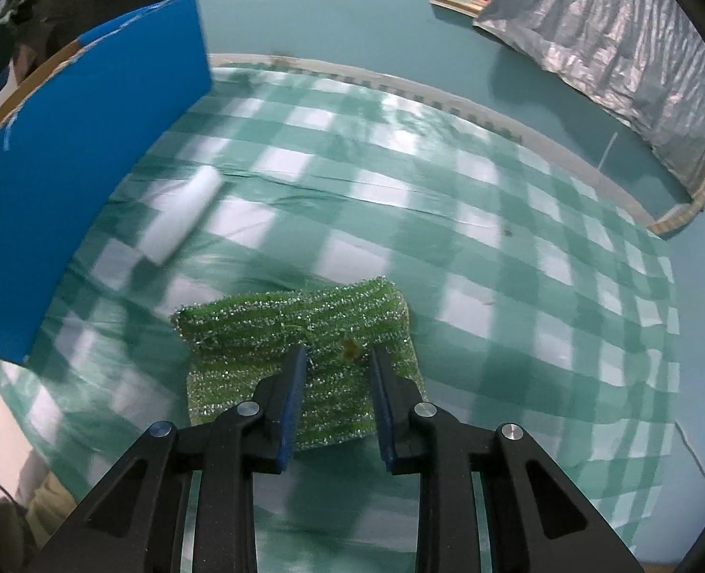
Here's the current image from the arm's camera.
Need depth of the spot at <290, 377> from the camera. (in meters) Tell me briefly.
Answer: Roughly 0.091 metres.
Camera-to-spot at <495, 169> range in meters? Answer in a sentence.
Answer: That's 0.202 metres.
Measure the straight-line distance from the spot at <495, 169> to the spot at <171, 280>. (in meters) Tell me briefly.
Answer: Around 0.244 metres.
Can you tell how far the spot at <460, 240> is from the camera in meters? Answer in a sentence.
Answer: It's 0.169 metres away.
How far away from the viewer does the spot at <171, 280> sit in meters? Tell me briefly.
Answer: About 0.141 metres from the camera.
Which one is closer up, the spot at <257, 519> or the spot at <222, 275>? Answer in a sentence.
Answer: That's the spot at <257, 519>.
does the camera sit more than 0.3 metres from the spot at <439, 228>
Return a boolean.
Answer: False
